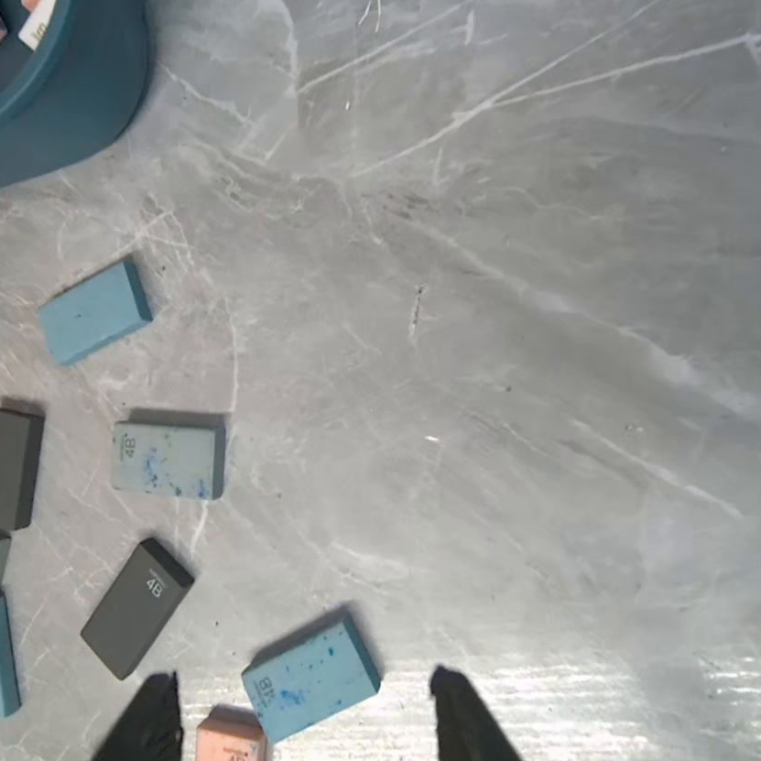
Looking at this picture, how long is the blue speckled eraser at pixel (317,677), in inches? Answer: 1.8in.
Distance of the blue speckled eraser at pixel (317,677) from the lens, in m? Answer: 0.214m.
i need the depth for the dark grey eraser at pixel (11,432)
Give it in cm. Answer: 25.8cm.
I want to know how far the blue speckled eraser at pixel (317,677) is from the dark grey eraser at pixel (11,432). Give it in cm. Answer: 15.4cm.
